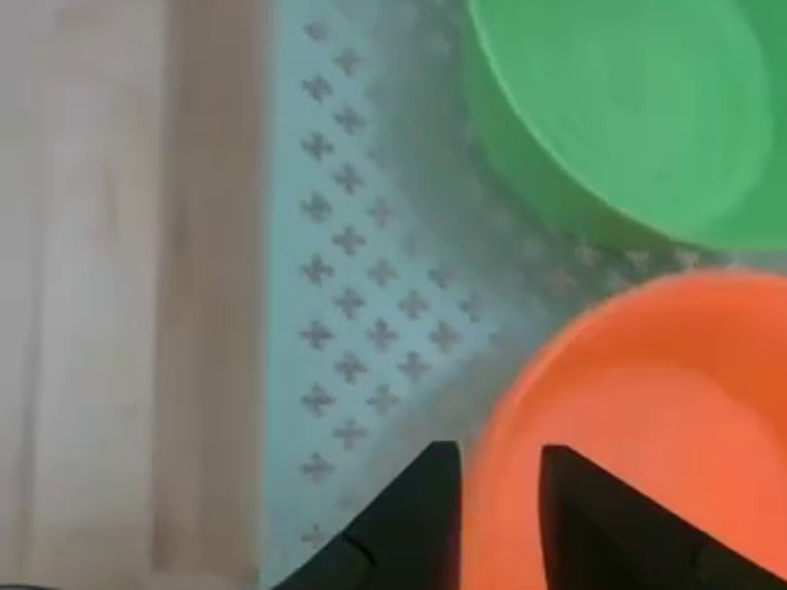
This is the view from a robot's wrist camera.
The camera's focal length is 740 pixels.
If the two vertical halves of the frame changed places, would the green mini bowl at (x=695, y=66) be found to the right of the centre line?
no
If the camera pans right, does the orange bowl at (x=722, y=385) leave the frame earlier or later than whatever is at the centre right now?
later
